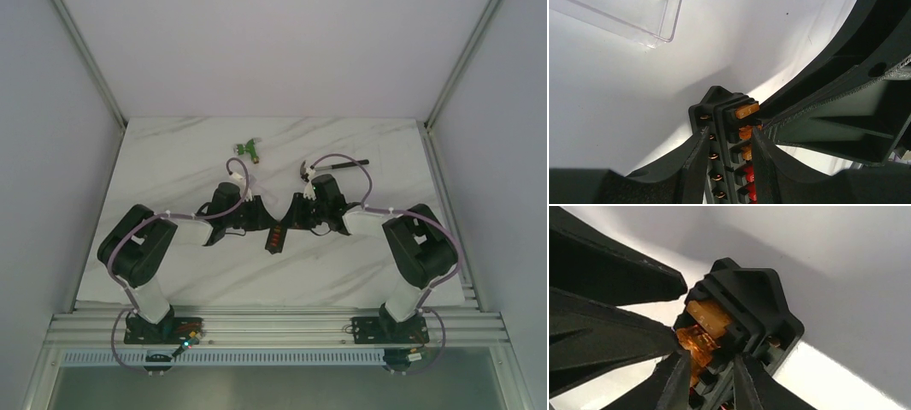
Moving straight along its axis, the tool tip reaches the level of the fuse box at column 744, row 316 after 1 cm.
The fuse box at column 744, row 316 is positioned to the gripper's right.
